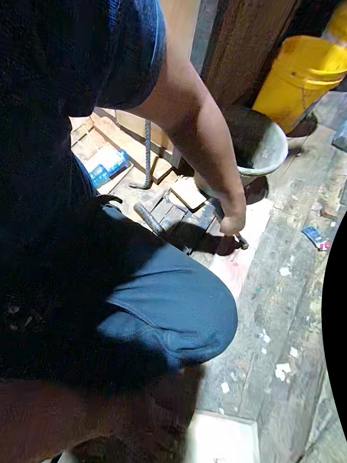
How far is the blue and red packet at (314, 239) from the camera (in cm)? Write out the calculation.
Opposite edges: (305, 226), (327, 250)
Physical span ≈ 12.0 cm
Apparent span = √((327 − 305)² + (250 − 226)²) = 33 px
Focal length ≈ 180 px
Depth = focal length × physical span ÷ apparent span = 180 × 12.0 ÷ 33 = 65.5 cm
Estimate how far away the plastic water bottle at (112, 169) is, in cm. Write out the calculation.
Opposite edges: (91, 182), (128, 155)
Physical span ≈ 18.4 cm
Apparent span = √((128 − 91)² + (182 − 155)²) = 46 px
Depth = focal length × physical span ÷ apparent span = 180 × 18.4 ÷ 46 = 72.0 cm
